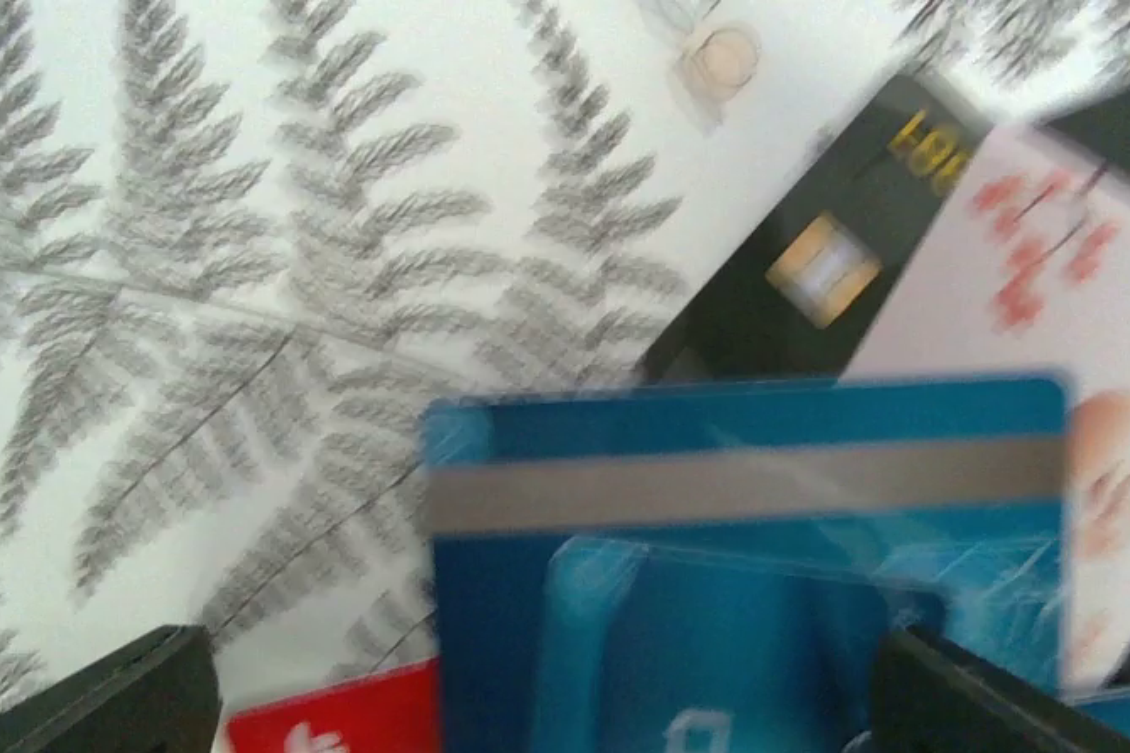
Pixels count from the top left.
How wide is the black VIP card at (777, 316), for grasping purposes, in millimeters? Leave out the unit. 19
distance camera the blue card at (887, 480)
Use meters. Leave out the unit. 0.10
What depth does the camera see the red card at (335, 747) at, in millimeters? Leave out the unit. 99
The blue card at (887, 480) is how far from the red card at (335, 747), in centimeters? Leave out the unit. 8
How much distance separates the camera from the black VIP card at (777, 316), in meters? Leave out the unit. 0.09
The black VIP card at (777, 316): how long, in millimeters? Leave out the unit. 47
